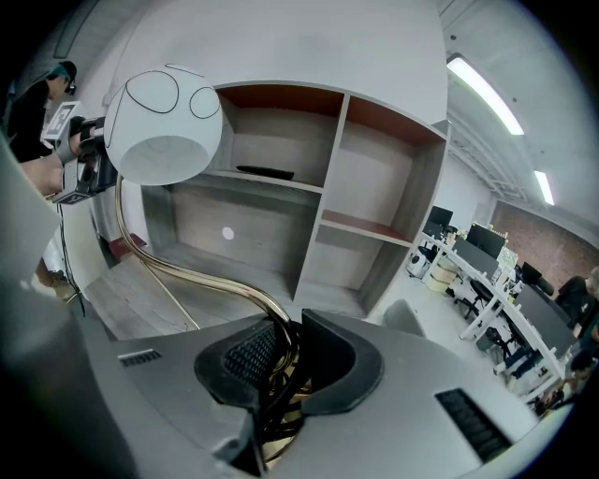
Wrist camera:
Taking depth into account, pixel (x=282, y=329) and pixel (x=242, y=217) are 0.436 metres apart.
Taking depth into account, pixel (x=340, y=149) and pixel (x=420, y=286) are 2.645 metres apart.
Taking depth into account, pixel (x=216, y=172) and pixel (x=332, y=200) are 0.325 metres apart.
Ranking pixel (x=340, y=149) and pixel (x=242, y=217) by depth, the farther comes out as pixel (x=242, y=217).
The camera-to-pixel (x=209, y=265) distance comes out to 0.489 metres.
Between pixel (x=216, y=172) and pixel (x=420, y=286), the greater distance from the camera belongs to pixel (x=420, y=286).
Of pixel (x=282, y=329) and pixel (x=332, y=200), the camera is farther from pixel (x=332, y=200).
